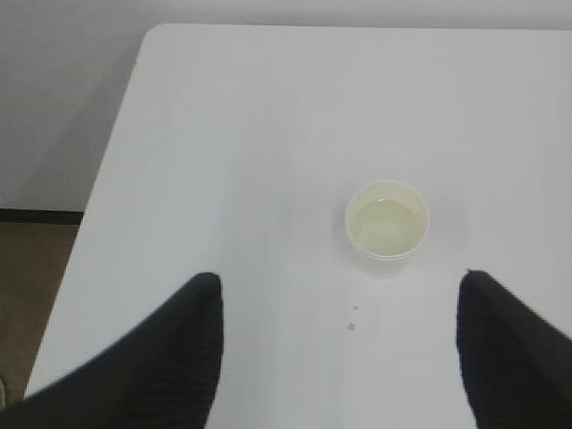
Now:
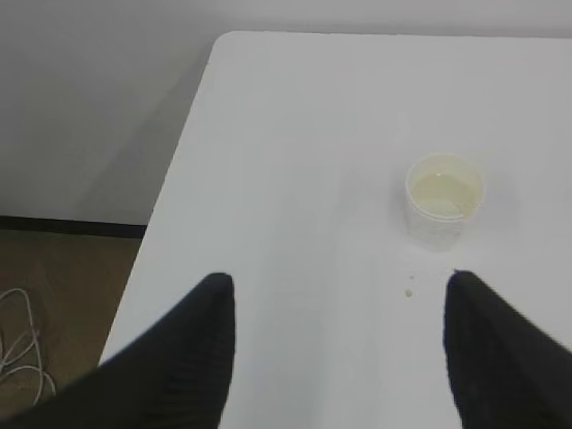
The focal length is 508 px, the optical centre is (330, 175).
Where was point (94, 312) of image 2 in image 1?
[43, 304]
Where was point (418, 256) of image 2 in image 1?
[363, 284]
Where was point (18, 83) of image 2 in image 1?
out of view
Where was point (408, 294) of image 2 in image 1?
[354, 328]
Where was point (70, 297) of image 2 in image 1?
[17, 289]
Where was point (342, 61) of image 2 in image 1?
[284, 60]
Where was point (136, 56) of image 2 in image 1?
[59, 48]
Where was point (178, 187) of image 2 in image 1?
[104, 211]
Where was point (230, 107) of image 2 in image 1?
[162, 115]
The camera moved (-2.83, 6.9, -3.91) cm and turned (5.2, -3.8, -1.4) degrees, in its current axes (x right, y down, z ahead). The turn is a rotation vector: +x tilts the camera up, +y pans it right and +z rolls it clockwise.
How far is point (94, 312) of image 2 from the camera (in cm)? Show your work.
Match in image 1: (43, 304)
Lens distortion: small
Corrected for the turn = (43, 304) rotated by (-5.2, 3.8, 1.4) degrees = (76, 342)
Shift in y = 342 − 312 = 30 px
Pixels from centre = 342 − 175 = 167 px
Depth = (focal length × move down − pixels from centre × move ahead) / shift = (508 × 6.9 − 167 × (-3.91)) / 30 = (3505.2 − (-652.97)) / 30 = 4158.17 / 30 = 138.6 cm
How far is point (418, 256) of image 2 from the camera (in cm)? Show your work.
Match in image 1: (363, 284)
Lens distortion: small
Corrected for the turn = (363, 284) rotated by (-5.2, 3.8, 1.4) degrees = (395, 335)
Shift in y = 335 − 256 = 79 px
Pixels from centre = 335 − 175 = 160 px
Depth = (focal length × move down − pixels from centre × move ahead) / shift = (508 × 6.9 − 160 × (-3.91)) / 79 = (3505.2 − (-625.6)) / 79 = 4130.8 / 79 = 52.3 cm
